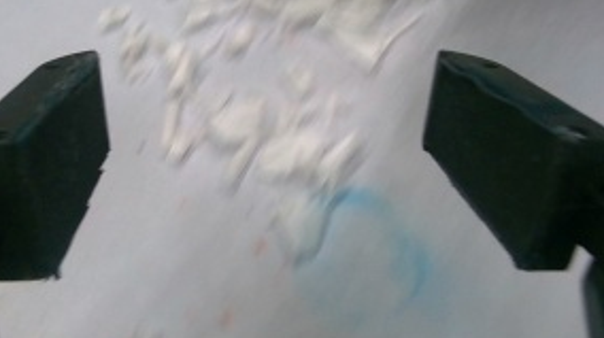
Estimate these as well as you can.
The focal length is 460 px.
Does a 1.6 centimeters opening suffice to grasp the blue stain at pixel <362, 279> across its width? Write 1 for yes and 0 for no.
0
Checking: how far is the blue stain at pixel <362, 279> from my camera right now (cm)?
Close to 16.1 centimeters.
